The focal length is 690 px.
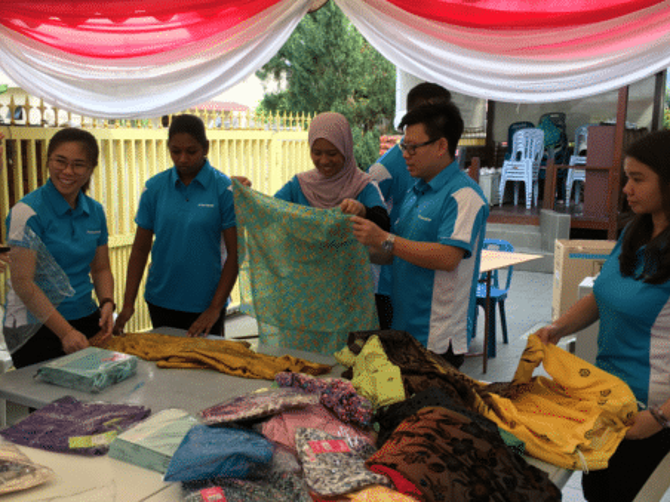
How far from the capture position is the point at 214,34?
366 cm

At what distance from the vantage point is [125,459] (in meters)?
1.80

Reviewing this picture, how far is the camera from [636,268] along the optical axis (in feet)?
6.93

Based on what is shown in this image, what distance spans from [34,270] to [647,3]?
2698mm

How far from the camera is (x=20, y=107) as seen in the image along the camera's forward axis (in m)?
5.16

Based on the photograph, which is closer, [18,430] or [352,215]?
[18,430]

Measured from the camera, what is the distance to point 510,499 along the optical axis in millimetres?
1599

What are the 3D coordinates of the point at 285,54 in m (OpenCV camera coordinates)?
(-1.04, -4.12, 14.35)

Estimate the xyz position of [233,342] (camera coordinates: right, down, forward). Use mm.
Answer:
(-410, 370, 2758)

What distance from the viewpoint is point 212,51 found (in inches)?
146

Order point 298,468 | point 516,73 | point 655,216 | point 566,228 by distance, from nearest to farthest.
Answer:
1. point 298,468
2. point 655,216
3. point 516,73
4. point 566,228

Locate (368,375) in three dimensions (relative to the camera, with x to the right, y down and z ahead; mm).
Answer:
(103, 388, 2148)

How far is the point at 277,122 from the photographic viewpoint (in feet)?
25.1

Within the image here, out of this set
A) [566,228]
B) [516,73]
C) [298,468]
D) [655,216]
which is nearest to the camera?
[298,468]

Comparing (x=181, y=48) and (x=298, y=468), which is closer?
(x=298, y=468)

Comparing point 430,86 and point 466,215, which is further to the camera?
point 430,86

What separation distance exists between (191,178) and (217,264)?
0.41 m

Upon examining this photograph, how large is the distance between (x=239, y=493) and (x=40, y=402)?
3.16 feet

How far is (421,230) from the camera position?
8.59 feet

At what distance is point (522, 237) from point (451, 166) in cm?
815

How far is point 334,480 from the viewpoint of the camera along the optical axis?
162cm

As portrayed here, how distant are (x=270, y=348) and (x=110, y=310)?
2.22 ft

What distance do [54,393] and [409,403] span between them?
1.21 metres
